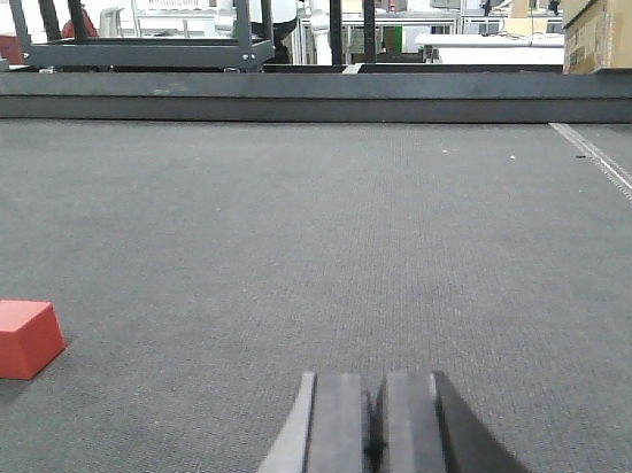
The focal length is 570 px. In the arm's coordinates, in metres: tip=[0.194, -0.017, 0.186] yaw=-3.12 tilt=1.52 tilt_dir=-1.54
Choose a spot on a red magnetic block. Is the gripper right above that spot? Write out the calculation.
Red magnetic block: at (31, 341)
Going straight down, the gripper lands at: (367, 397)
Gap right in the image ~ -0.204 m
Gap up in the image ~ 0.194 m
Image right, in the arm's axes = (cos(yaw), sin(yaw)) = (cos(-3.12), sin(-3.12)) = (-1.000, -0.022)
Image up, in the arm's axes = (-sin(yaw), cos(yaw)) = (0.022, -1.000)
Move = gap right * image right + gap up * image up = -0.204 * (-1.000, -0.022) + 0.194 * (0.022, -1.000) = (0.208, -0.190) m
Goal = tip + move = (0.194, -0.017) + (0.208, -0.190) = (0.402, -0.207) m
Length of the move = sqrt(0.208**2 + (-0.190)**2) = 0.282 m
Lined up (within 0.02 m)? 0.282 >= 0.02, so no
